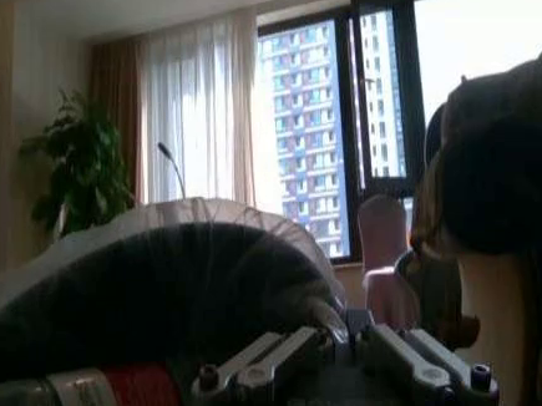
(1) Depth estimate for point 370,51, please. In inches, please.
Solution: The camera is 134.5 in from point 370,51.
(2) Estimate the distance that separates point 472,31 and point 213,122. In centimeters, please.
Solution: ~236.8 cm
